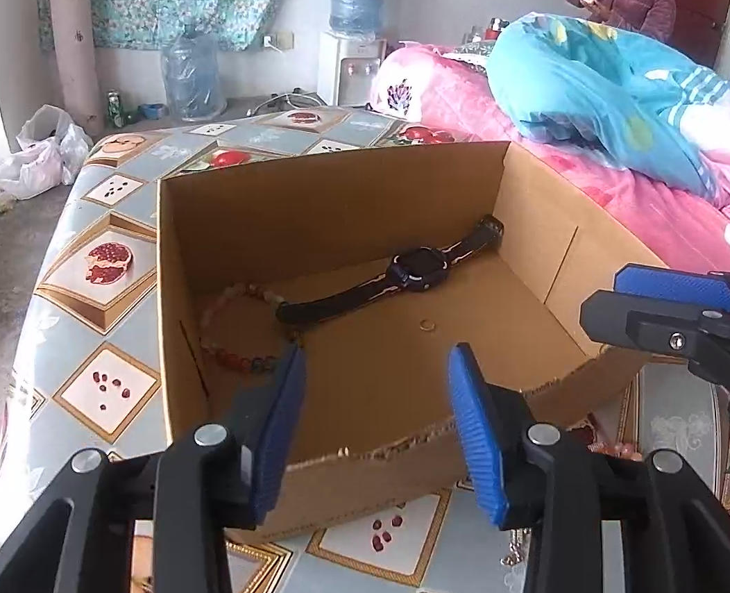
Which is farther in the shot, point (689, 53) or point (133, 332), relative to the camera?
point (689, 53)

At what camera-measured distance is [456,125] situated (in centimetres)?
66.8

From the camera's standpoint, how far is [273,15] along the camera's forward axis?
1.703 meters

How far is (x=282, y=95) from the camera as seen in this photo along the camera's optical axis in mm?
1985

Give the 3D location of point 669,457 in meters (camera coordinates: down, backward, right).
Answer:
(0.035, -0.066, 0.061)

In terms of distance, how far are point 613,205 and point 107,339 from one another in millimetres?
548

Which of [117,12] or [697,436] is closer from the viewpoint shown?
[697,436]

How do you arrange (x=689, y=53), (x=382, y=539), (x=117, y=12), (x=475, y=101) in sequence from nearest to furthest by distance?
(x=382, y=539)
(x=475, y=101)
(x=117, y=12)
(x=689, y=53)

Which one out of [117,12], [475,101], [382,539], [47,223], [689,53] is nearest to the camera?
[382,539]

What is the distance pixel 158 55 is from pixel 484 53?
1.655 metres

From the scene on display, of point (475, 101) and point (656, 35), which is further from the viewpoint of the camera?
point (656, 35)

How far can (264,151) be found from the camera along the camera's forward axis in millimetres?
542

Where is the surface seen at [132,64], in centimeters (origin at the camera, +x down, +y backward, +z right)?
(-107.9, -160.5, -113.8)

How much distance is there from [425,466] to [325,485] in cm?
5.4

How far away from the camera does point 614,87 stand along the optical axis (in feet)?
1.521

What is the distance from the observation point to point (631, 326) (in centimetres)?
12.6

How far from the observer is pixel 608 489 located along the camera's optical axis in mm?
67

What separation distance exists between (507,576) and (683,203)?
0.565m

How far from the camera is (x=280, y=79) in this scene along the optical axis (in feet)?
6.445

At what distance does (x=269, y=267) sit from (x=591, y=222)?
26.1 centimetres

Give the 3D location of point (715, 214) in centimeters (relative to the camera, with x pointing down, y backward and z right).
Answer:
(-10.5, -46.1, 51.3)

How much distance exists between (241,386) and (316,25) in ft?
6.816

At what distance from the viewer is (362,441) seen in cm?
26.5
